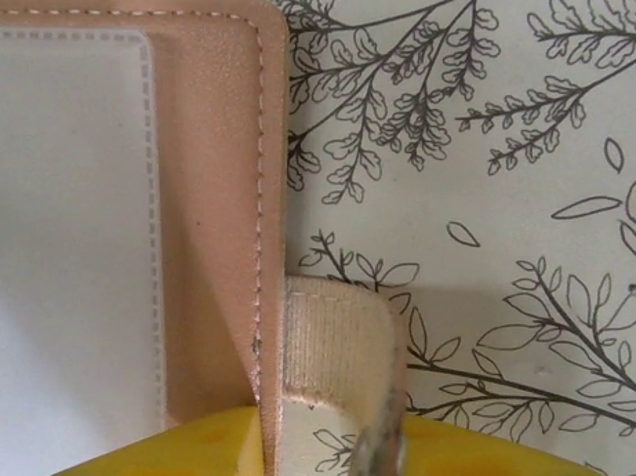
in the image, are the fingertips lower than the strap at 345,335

yes

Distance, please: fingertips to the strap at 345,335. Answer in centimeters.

approx. 1.9 centimeters

